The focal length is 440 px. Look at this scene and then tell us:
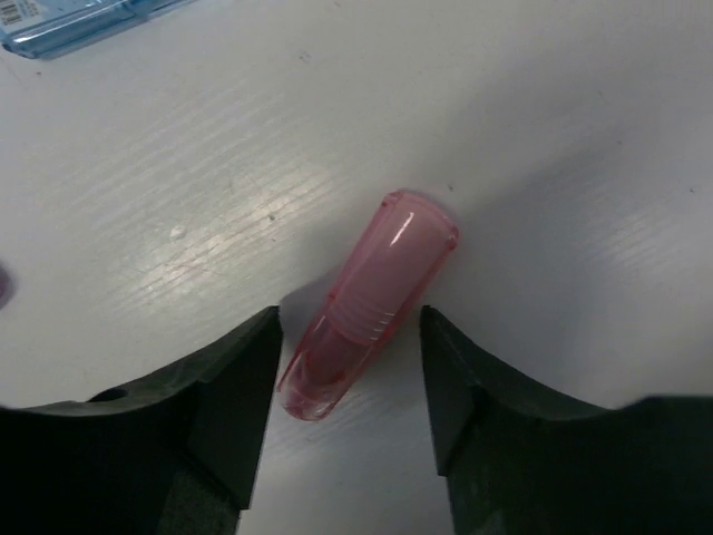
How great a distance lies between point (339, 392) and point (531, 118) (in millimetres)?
108

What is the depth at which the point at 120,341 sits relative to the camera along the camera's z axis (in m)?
0.156

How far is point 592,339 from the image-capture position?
14.5cm

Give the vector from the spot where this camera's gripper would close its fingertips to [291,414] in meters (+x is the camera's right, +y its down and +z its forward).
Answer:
(-0.020, 0.032, 0.000)

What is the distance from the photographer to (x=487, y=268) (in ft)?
0.469

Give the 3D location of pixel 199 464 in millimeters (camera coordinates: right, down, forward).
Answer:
(-31, 37, 81)

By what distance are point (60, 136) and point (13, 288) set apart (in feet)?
0.189

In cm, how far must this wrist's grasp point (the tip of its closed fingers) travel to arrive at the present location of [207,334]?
5.0

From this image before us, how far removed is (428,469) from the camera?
157 millimetres

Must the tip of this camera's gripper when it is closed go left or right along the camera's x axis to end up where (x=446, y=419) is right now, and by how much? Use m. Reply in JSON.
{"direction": "right", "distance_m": 0.025}

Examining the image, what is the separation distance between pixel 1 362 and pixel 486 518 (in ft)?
0.585

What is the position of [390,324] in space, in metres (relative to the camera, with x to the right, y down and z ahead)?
(0.008, 0.019, 0.140)

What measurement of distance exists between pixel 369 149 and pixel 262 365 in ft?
0.241

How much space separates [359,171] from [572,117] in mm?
68

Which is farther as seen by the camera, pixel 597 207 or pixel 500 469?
pixel 597 207

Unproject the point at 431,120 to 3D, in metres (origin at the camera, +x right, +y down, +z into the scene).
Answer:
(0.020, -0.045, 0.136)

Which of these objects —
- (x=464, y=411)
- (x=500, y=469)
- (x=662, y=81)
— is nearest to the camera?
(x=500, y=469)

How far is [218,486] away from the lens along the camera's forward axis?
0.299 feet

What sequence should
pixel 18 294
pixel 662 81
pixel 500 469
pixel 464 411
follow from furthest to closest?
pixel 18 294
pixel 662 81
pixel 464 411
pixel 500 469

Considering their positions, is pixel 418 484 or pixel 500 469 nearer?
pixel 500 469

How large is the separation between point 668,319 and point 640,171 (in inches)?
1.95

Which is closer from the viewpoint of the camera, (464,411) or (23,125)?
(464,411)

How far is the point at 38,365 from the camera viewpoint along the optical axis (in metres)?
0.160

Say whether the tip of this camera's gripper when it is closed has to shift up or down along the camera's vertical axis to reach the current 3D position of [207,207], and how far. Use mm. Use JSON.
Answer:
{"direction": "up", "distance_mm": 38}

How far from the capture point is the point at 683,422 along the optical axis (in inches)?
1.29

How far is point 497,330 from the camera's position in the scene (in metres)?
0.146

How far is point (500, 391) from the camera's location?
0.079m
